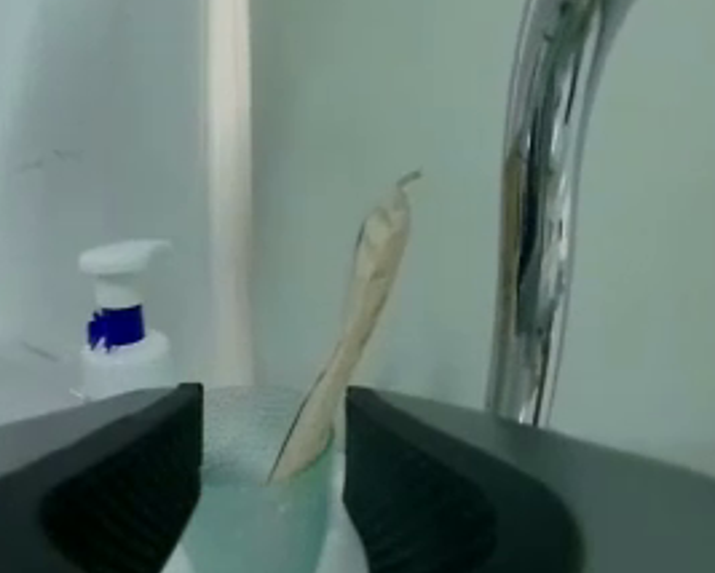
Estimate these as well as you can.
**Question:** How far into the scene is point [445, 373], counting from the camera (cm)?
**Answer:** 38.8 cm

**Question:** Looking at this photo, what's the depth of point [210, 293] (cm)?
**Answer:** 40.5 cm

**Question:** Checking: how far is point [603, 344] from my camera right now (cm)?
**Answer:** 33.9 cm

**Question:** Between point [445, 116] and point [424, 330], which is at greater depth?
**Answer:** point [424, 330]

